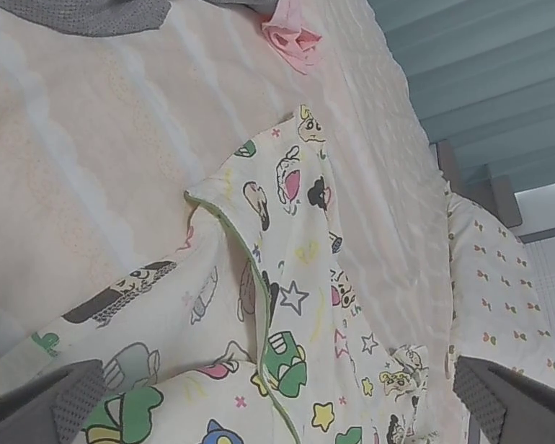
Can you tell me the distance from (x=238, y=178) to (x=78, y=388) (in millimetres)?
204

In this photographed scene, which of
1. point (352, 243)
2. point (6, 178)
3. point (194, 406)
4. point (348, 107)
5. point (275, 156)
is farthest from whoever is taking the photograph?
point (348, 107)

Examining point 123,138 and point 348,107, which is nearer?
point 123,138

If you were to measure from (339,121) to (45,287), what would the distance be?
429 mm

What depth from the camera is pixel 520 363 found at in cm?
81.2

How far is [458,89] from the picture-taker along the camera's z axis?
136.3 centimetres

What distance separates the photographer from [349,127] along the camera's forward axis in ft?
1.661

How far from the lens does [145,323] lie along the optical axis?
18.5cm

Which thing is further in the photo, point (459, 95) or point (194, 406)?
point (459, 95)

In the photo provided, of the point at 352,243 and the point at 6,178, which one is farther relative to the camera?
the point at 352,243

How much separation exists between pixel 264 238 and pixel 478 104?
1470 millimetres

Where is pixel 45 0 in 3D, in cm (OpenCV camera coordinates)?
(-12.5, -11.5, 15.7)

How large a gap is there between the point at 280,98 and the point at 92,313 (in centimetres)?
28.0

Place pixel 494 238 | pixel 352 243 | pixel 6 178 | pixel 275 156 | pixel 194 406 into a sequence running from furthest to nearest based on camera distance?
pixel 494 238, pixel 352 243, pixel 275 156, pixel 194 406, pixel 6 178

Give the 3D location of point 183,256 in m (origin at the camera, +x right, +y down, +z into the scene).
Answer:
(-0.056, 0.021, 0.219)

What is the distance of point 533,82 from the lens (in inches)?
48.73

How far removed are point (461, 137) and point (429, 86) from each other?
28.7 cm

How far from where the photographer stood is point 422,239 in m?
0.772

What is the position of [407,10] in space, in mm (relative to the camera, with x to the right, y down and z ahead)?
(494, -785, 1220)

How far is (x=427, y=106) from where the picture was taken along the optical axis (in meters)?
1.457

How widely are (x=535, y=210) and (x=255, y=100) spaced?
61.27 inches

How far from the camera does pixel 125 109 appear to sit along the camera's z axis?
0.211 metres

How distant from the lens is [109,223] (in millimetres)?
192
